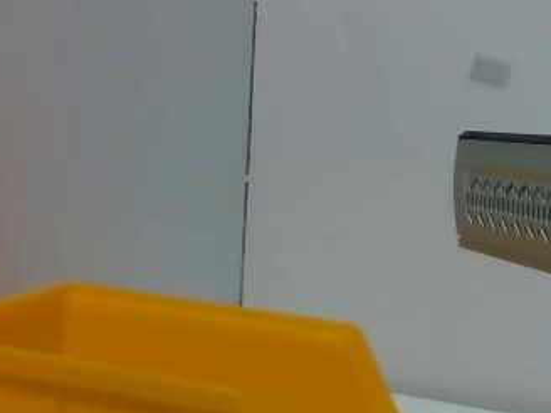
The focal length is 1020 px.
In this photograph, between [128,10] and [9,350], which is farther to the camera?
[128,10]

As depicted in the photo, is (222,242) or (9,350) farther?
(222,242)

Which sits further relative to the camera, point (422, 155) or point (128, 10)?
point (422, 155)

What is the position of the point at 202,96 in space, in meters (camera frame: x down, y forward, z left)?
(-0.084, 0.782, 0.055)

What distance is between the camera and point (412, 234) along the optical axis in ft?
2.70

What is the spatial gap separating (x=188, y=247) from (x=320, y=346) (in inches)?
10.84

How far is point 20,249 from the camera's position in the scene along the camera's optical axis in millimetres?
602

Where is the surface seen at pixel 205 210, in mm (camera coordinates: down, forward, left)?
(3, 806, 55)

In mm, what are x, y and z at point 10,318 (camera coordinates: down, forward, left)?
(59, 544, 139)

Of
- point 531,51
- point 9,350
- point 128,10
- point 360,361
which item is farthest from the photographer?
point 531,51

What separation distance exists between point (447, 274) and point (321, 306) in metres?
0.11

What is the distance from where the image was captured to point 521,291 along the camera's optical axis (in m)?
0.80

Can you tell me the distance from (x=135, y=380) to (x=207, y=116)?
397mm

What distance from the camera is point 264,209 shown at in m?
0.87

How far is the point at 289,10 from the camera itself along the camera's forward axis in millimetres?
839

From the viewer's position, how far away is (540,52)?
771mm

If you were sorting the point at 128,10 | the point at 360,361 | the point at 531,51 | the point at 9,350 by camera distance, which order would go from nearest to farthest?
the point at 9,350 < the point at 360,361 < the point at 128,10 < the point at 531,51

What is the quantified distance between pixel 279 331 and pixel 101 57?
0.23 meters

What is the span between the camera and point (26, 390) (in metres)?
0.45

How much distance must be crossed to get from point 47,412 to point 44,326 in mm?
130

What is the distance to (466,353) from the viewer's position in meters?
0.82

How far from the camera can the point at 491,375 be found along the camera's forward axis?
2.660ft

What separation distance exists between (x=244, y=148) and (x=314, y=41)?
106 millimetres
